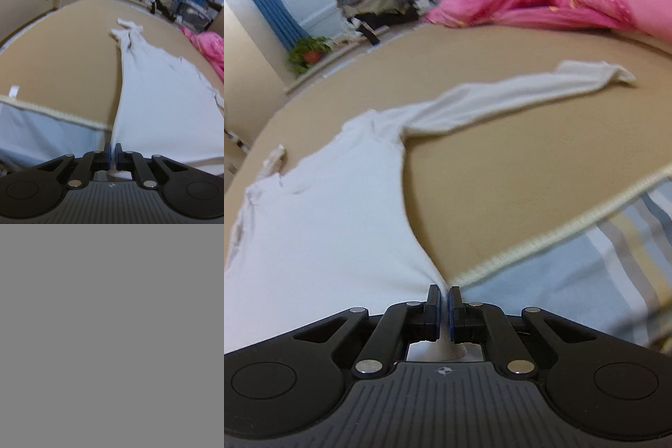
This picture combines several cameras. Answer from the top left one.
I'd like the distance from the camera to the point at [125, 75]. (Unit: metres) 0.312 metres
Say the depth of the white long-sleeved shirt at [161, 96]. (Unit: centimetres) 32.2 centimetres
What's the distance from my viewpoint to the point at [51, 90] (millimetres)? 241 millimetres
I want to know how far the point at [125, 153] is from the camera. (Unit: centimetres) 10.9 centimetres
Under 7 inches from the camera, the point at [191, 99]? no
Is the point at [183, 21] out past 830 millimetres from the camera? yes
